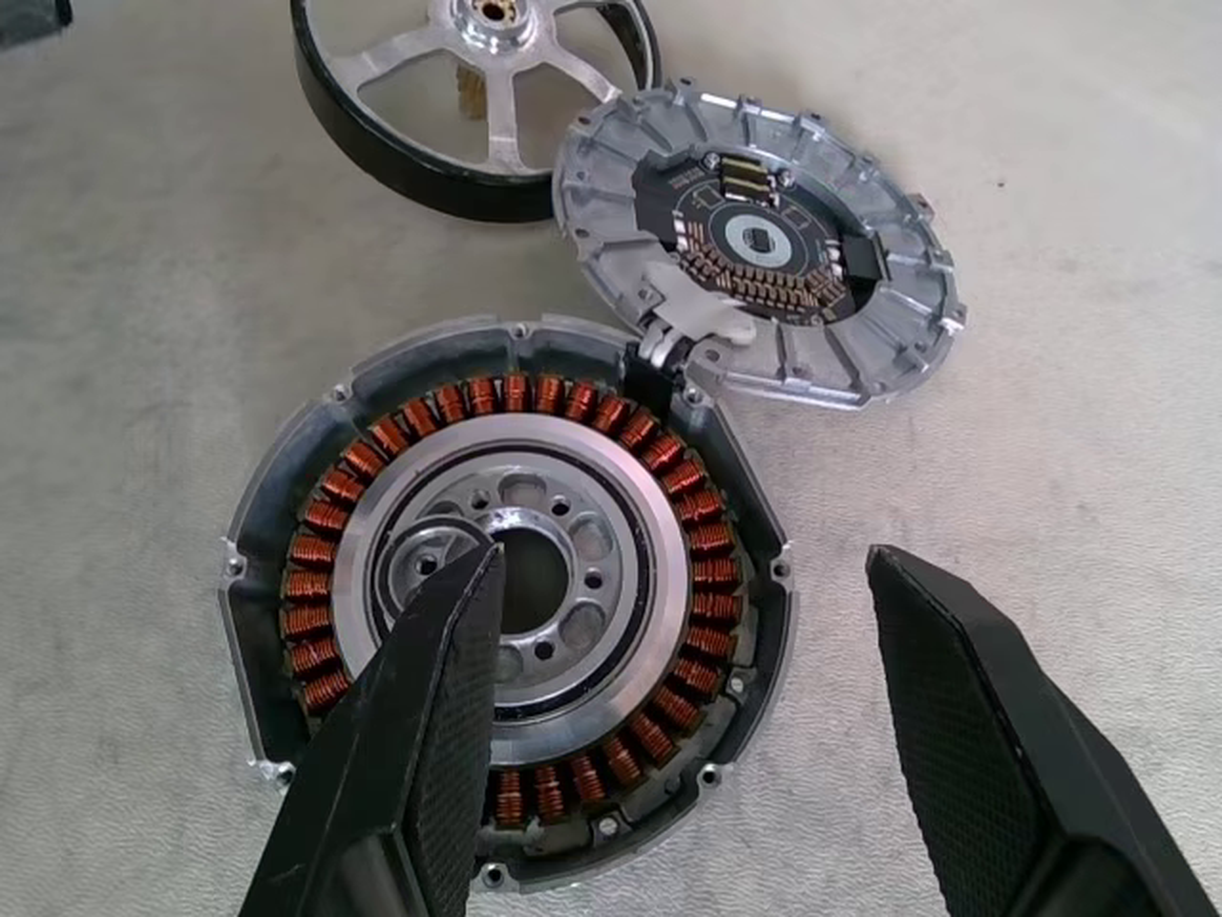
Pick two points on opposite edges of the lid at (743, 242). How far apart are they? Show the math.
Physical size ≈ 8.9 cm
Edges: (554, 191), (959, 302)
Apparent size = √((959 − 554)² + (302 − 191)²) = 420 px
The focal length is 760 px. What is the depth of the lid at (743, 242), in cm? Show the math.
Distance = focal length × physical size / apparent size = 760 × 8.9 / 420 = 16.1 cm
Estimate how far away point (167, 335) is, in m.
0.16
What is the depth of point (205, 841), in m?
0.13
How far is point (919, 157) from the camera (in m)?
0.19
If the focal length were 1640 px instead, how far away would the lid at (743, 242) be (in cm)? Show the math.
Distance = focal length × physical size / apparent size = 1640 × 8.9 / 420 = 34.8 cm
